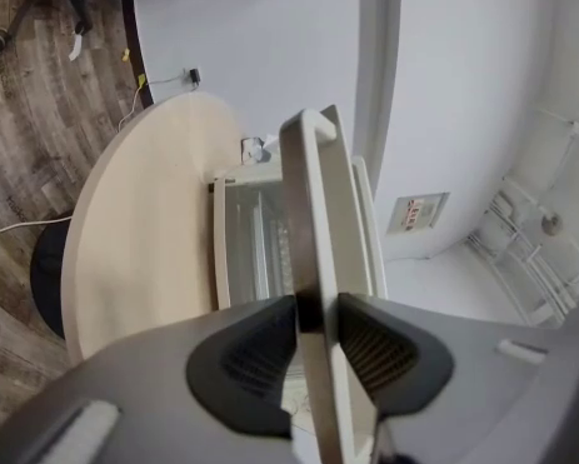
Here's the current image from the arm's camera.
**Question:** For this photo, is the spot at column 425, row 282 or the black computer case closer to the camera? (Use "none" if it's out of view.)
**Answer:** none

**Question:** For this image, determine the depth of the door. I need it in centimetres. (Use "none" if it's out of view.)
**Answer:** Roughly 10.4 cm.

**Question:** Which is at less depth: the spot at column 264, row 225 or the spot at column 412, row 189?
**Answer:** The spot at column 264, row 225.

